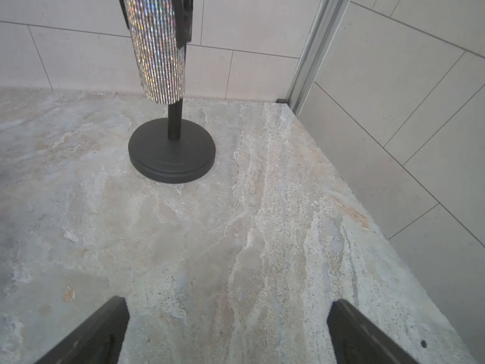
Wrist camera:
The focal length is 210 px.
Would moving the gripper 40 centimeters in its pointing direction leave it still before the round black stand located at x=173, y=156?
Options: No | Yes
No
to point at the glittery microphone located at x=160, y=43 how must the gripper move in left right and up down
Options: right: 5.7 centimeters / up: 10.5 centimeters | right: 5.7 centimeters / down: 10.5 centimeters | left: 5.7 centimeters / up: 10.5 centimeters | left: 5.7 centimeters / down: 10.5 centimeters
left: 5.7 centimeters / up: 10.5 centimeters
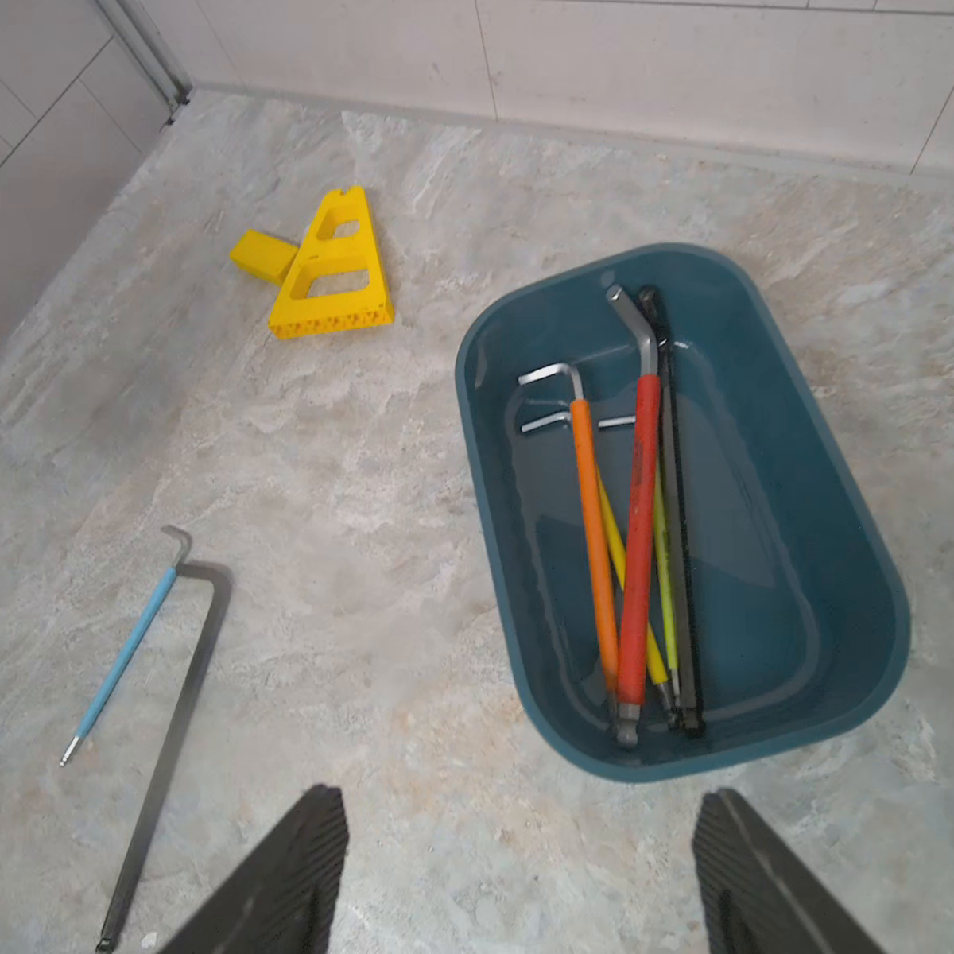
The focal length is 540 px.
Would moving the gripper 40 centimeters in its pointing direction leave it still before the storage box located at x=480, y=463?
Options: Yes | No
No
